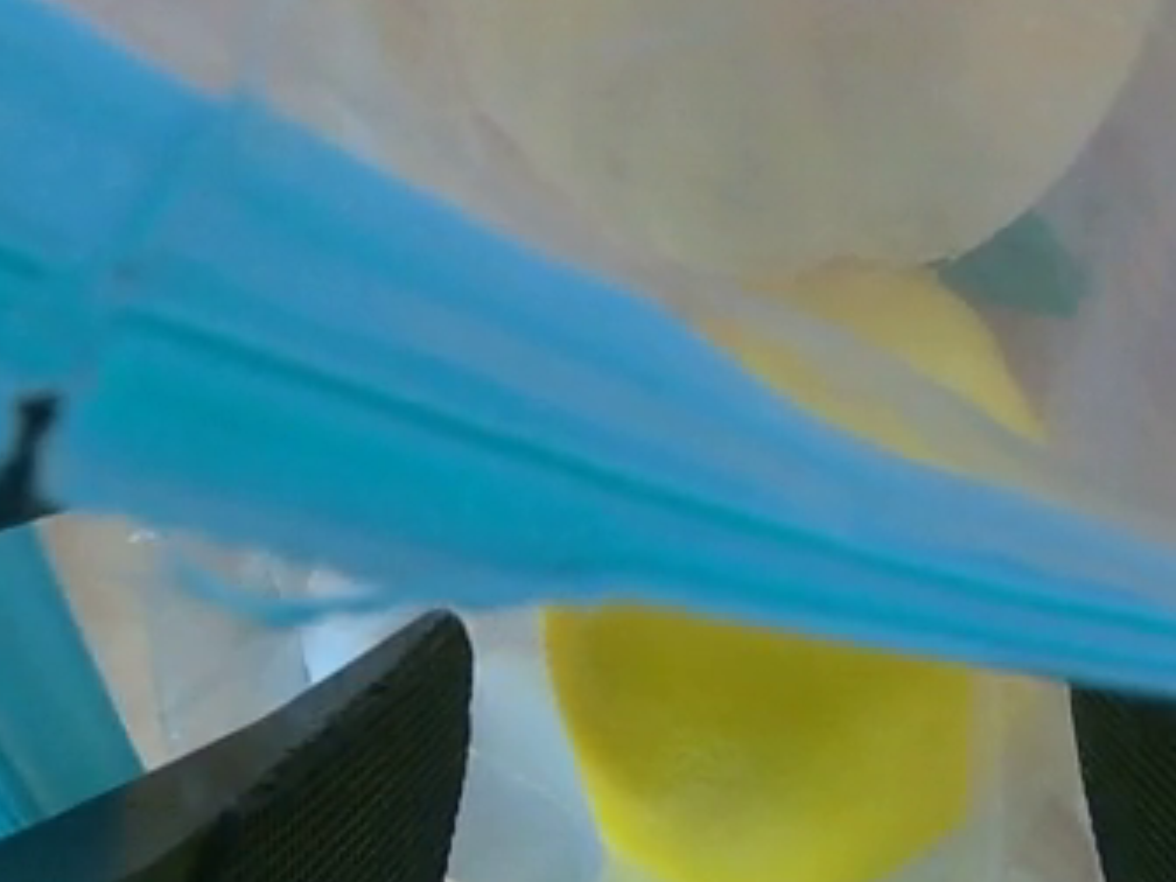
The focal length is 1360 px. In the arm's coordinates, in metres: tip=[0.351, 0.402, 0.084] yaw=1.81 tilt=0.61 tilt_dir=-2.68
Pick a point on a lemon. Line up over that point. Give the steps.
Lemon: pixel (764, 771)
Spot straight below the gripper: (837, 483)
Gap right in the image: about -0.003 m
Gap up in the image: about -0.021 m
Image right, in the arm's axes = (cos(yaw), sin(yaw)) = (cos(1.81), sin(1.81)) = (-0.237, 0.972)
Image up, in the arm's axes = (-sin(yaw), cos(yaw)) = (-0.972, -0.237)
Move = gap right * image right + gap up * image up = -0.003 * (-0.237, 0.972) + (-0.021) * (-0.972, -0.237) = (0.021, 0.002) m
Target = tip + move = (0.351, 0.402) + (0.021, 0.002) = (0.372, 0.404) m
Distance to move = sqrt(0.021^2 + 0.002^2) = 0.021 m
Already lined up (within 0.02 m)? 0.021 >= 0.02, so no
